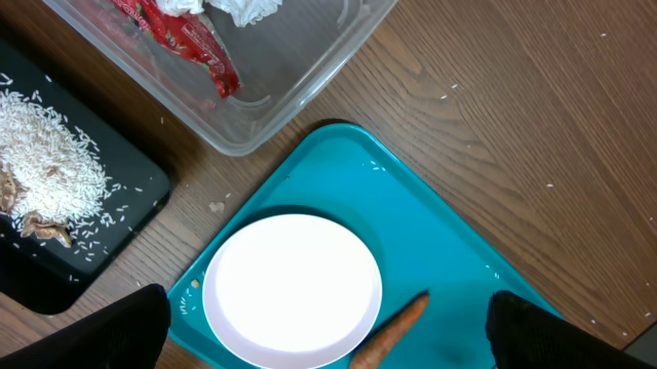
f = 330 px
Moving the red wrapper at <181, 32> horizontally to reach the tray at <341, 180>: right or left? right
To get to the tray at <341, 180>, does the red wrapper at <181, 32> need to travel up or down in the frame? down
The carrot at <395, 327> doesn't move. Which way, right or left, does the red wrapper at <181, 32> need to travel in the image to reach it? right
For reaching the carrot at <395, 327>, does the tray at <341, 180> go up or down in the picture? down
